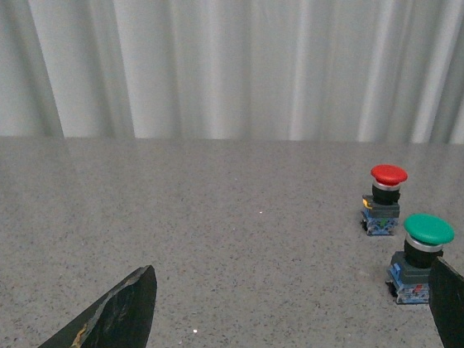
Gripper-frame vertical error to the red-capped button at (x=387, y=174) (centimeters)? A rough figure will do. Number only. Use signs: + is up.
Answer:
-8
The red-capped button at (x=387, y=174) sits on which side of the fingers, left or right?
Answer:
right
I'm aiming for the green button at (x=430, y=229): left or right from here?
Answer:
right
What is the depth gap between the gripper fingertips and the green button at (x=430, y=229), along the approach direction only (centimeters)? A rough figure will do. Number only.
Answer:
14
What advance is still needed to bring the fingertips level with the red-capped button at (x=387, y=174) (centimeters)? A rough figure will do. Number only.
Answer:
24
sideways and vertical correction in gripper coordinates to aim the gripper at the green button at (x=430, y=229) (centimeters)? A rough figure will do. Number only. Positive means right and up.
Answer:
(13, -8)
